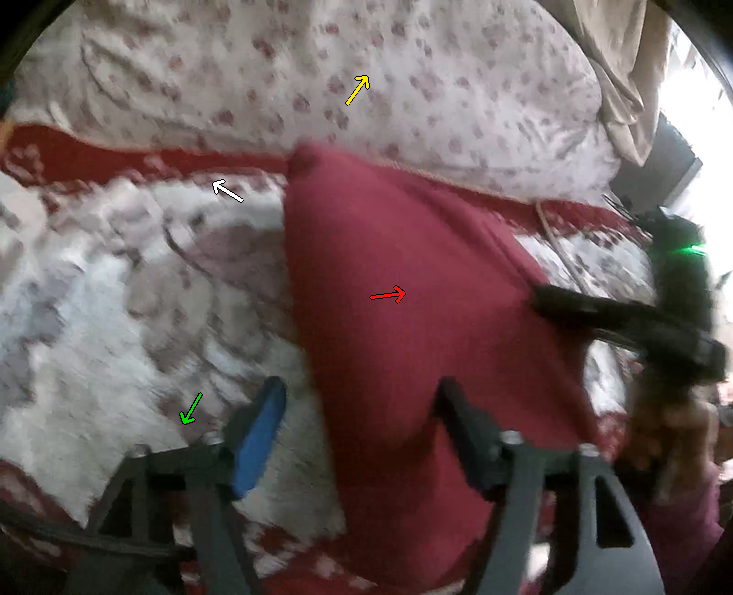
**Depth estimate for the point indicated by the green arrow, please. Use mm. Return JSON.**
{"result_mm": 123}

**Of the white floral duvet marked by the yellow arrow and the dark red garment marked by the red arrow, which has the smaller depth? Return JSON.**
{"result": "dark red garment"}

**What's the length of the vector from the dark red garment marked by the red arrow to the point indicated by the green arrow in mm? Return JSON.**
{"result_mm": 137}

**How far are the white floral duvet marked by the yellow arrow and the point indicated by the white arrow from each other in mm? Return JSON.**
{"result_mm": 281}

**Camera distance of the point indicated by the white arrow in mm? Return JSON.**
{"result_mm": 258}

